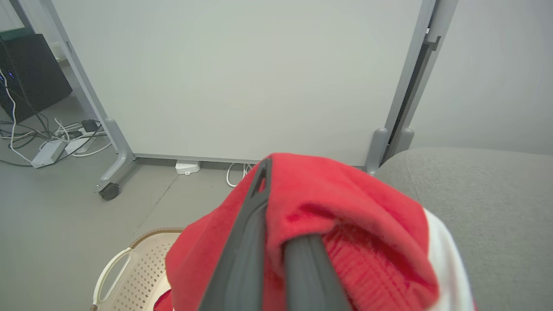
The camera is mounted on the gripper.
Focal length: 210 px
Camera-to-pixel (343, 111) range? No need to be exact. Reply in plain English.

Pixel (343, 111) has a depth from the camera of 63 centimetres.

So how far away from us is pixel (115, 94) in this picture? No need to be exact. Reply in plain English.

Looking through the camera, pixel (115, 94) is about 69 centimetres away.

the depth at pixel (229, 171)? No need to be exact. Reply in plain English.

Relative to the camera, pixel (229, 171) sits at a depth of 86 centimetres.

Let me know whether pixel (322, 18) is farther from the camera than 30 centimetres. Answer yes or no.

yes

